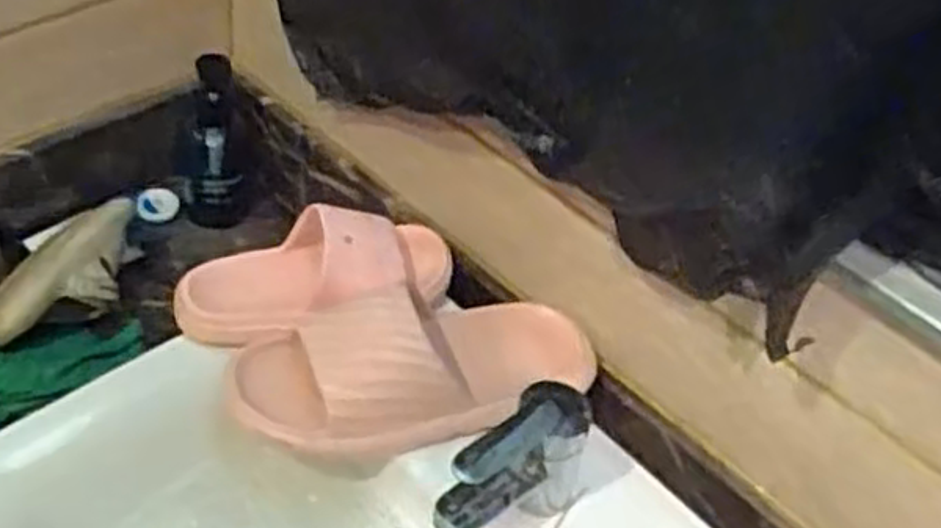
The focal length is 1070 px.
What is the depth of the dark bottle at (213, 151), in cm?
101.8
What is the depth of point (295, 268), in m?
0.795
